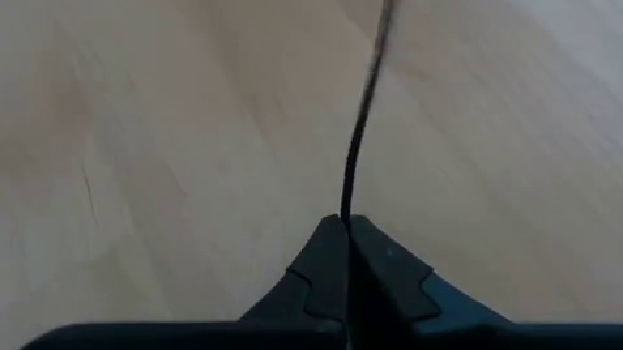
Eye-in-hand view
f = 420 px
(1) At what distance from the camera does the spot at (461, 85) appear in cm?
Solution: 11.9 cm
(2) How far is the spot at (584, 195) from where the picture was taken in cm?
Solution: 10.7 cm
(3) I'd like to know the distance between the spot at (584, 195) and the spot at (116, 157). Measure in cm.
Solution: 12.6 cm
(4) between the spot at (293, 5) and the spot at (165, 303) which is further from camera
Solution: The spot at (293, 5)
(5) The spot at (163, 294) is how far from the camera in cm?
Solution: 10.8 cm
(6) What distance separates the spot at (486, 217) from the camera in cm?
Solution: 10.8 cm
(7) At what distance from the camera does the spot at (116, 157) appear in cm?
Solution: 12.1 cm
